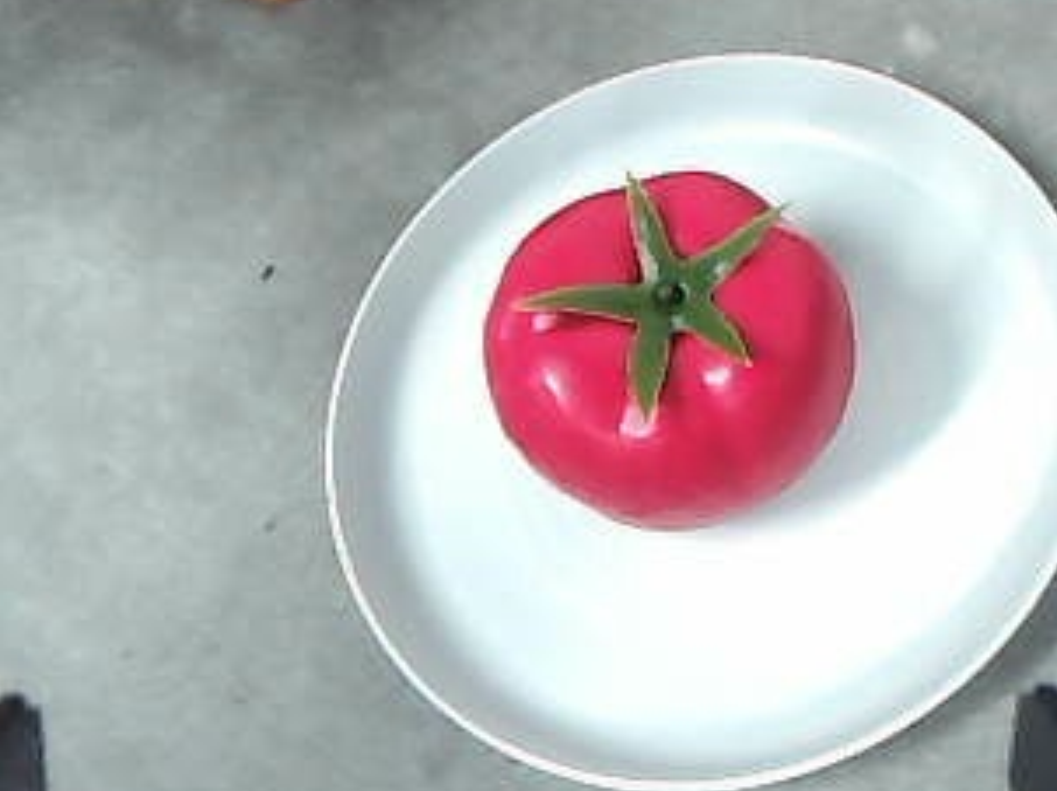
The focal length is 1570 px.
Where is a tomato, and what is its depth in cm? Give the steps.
Position in the image: (666, 330)
Opposite edges: (543, 223), (795, 475)
Size in pixels = √((795 - 543)² + (475 - 223)²) = 356 px
Actual size ≈ 7.8 cm
Distance from the camera = focal length · actual size / size in pixels = 1570 · 7.8 / 356 = 34.4 cm
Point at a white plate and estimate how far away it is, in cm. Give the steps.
Position in the image: (747, 649)
Opposite edges: (714, 57), (714, 789)
Size in pixels = 789 - 57 = 732 px
Actual size ≈ 18.2 cm
Distance from the camera = focal length · actual size / size in pixels = 1570 · 18.2 / 732 = 39.0 cm
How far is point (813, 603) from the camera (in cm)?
35.5
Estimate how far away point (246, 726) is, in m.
0.394
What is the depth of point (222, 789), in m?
0.389
